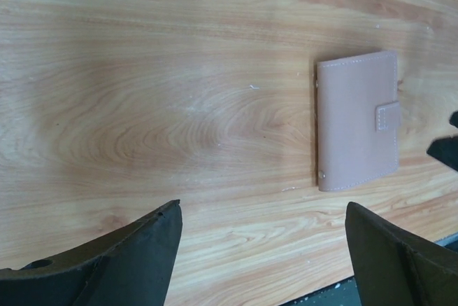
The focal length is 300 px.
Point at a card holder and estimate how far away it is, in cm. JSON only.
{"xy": [359, 111], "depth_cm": 25.2}
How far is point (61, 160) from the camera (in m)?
0.16
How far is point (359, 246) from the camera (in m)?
0.13
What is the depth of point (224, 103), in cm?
20.1
